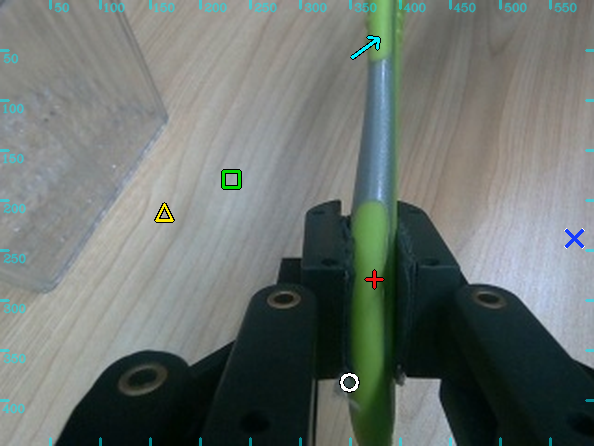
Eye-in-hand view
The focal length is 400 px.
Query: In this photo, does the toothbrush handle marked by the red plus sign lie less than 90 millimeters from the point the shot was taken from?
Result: Yes.
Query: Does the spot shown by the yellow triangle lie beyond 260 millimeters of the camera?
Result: No.
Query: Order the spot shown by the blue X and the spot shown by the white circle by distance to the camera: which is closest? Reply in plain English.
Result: The spot shown by the white circle is closer.
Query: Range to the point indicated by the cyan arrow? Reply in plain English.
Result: 73 millimeters.
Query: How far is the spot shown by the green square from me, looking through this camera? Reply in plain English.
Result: It's about 184 millimeters away.
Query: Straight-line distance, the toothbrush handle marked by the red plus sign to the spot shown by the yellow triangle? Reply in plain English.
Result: approx 130 millimeters
